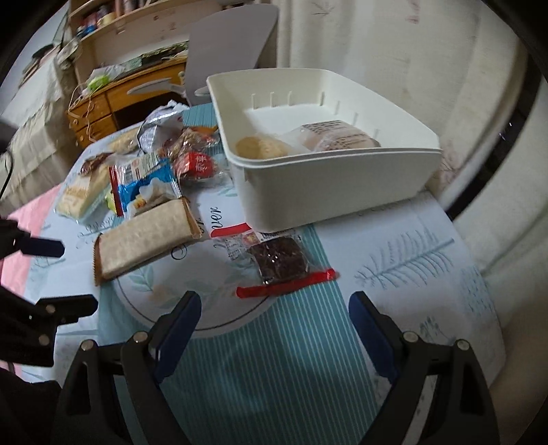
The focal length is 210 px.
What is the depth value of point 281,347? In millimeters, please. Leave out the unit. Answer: 142
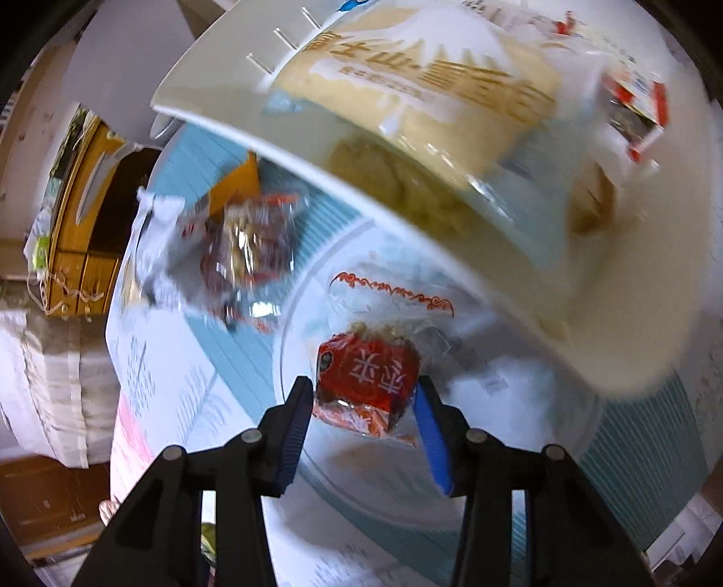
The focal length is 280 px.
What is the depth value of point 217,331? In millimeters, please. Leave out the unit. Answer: 191
